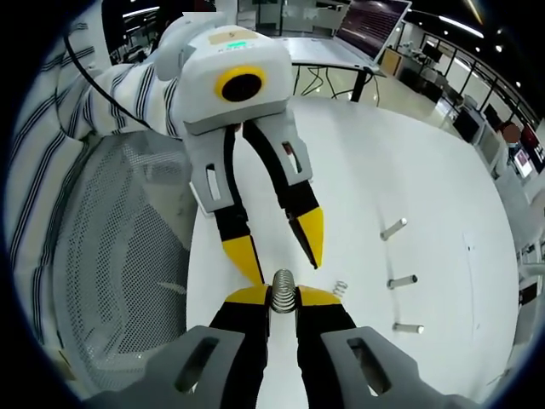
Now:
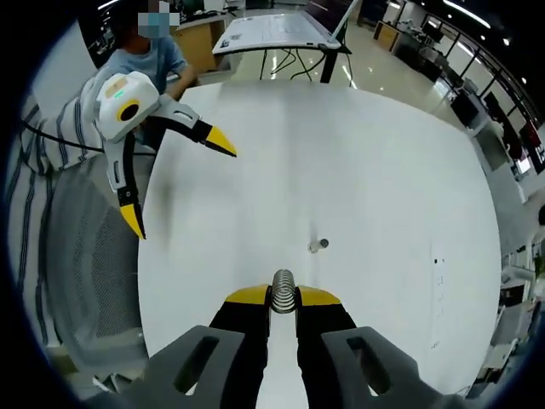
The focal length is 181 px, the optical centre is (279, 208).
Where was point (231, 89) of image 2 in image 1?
hidden
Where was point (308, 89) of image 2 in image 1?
[346, 105]
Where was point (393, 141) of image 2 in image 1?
[420, 152]
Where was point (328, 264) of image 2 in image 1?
[396, 249]
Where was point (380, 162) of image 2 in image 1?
[415, 167]
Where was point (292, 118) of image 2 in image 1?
[342, 129]
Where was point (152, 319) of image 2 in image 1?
hidden
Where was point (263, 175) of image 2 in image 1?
[331, 172]
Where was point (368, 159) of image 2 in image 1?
[406, 165]
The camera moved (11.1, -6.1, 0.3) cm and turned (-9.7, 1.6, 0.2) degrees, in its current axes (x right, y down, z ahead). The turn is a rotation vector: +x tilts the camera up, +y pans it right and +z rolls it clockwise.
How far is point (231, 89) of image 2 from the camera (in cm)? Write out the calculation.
Match in image 1: hidden, so can't triangulate
Depth by eye ≈ 37.5 cm
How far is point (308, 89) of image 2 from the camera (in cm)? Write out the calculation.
Match in image 1: (346, 105)
Lens distortion: too large to triangulate
Depth by eye ≈ 39.0 cm
